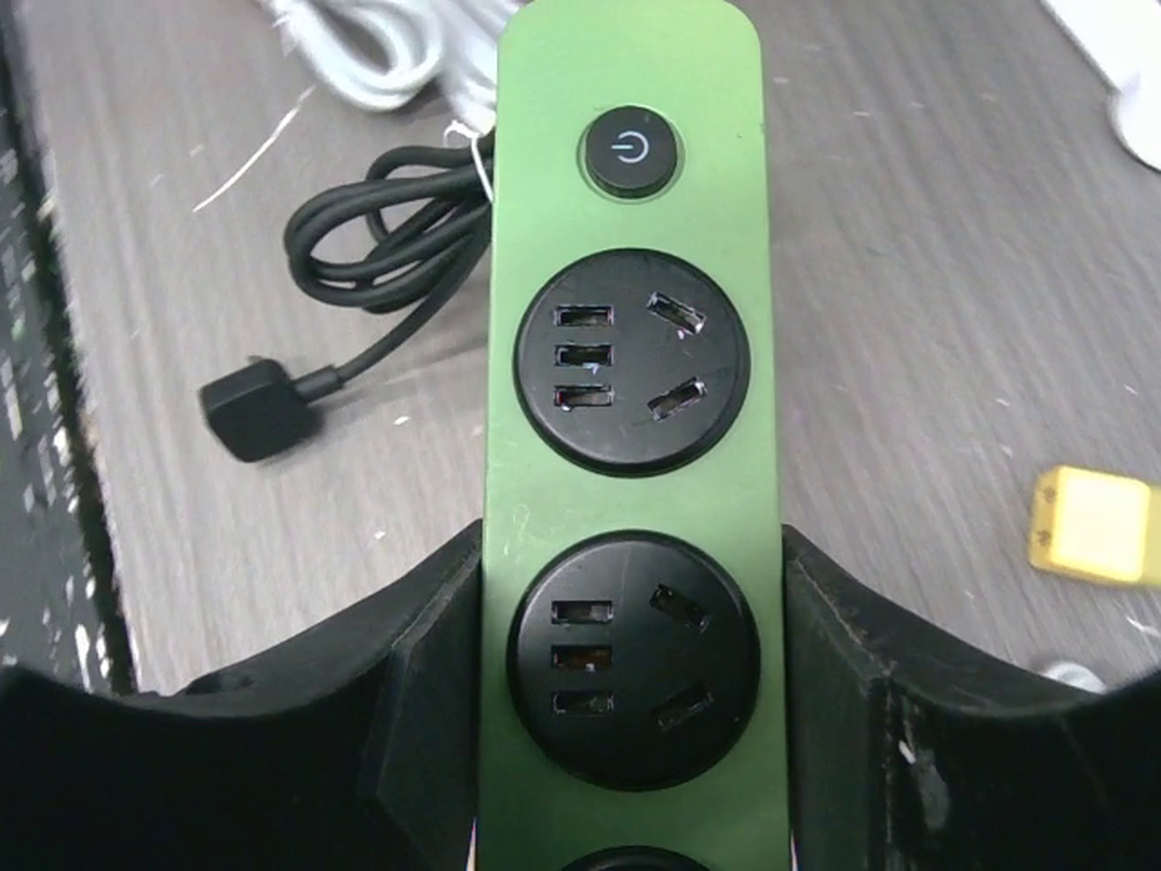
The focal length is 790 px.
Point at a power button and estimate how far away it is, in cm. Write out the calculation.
Location: (632, 144)
Endpoints: (585, 153), (677, 153)
Apparent size = 677 - 585 = 92 px
True size ≈ 1.4 cm
Distance = focal length × true size / apparent size = 790 × 1.4 / 92 = 12.0 cm
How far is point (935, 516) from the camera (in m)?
0.33
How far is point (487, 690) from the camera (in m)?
0.12
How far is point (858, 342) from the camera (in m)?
0.34
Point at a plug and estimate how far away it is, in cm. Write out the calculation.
Location: (258, 412)
Endpoints: (214, 433), (334, 373)
Apparent size = √((334 - 214)² + (433 - 373)²) = 134 px
True size ≈ 5.1 cm
Distance = focal length × true size / apparent size = 790 × 5.1 / 134 = 30.1 cm
